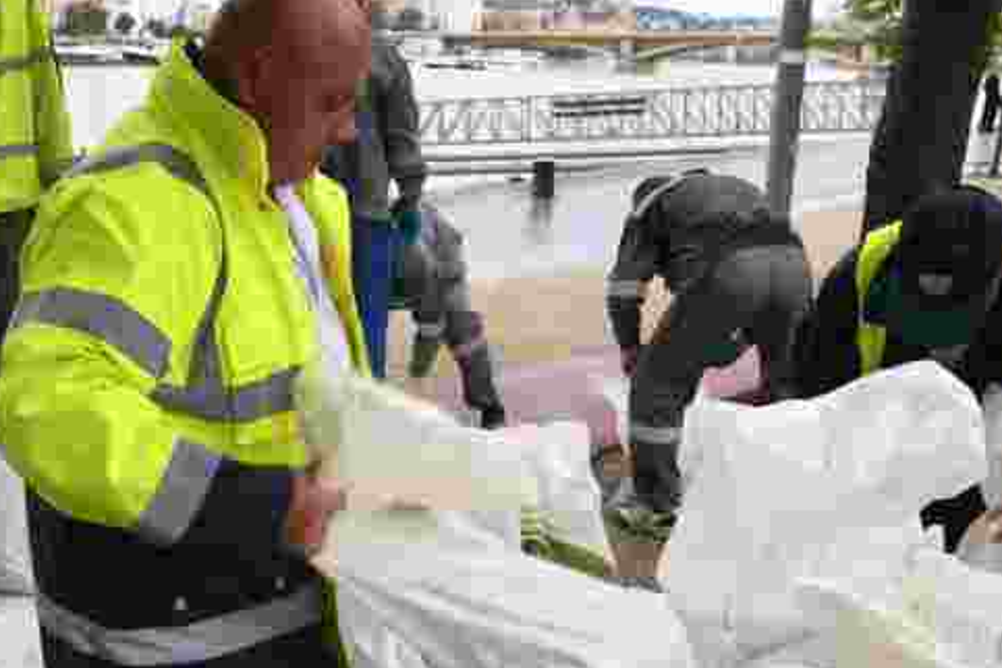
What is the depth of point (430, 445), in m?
1.88
